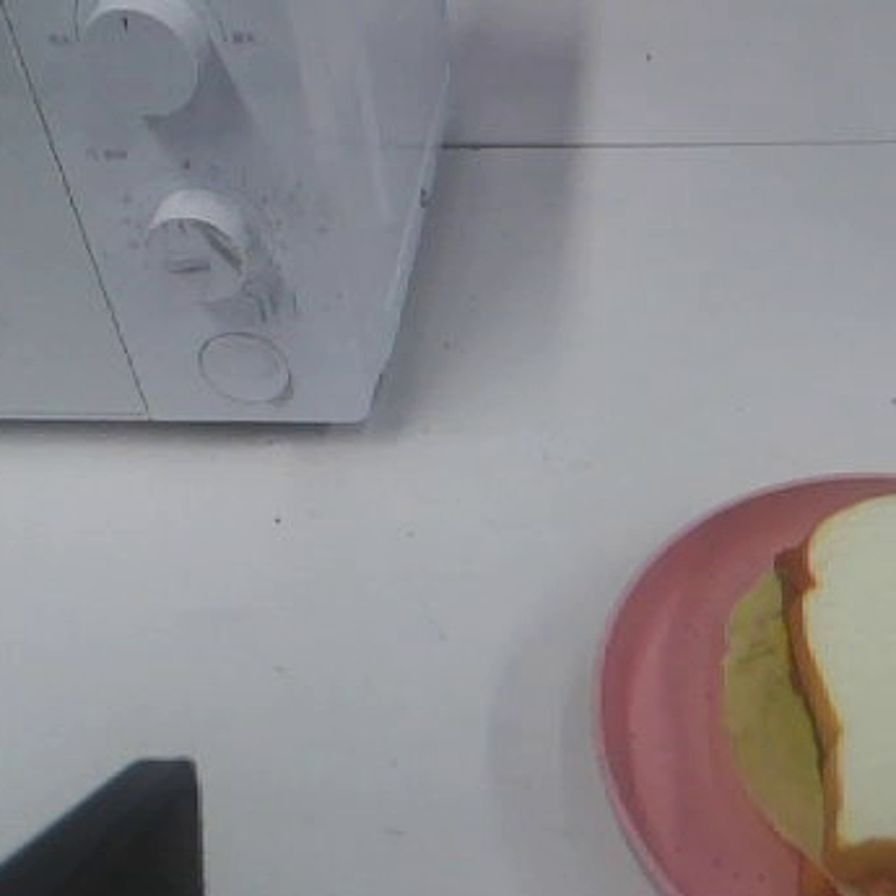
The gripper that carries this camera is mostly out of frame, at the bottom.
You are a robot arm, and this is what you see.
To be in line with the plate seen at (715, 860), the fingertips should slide 5 centimetres right.
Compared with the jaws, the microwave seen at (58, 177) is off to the left.
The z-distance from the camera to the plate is 41 centimetres.
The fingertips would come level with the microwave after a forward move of 38 centimetres.
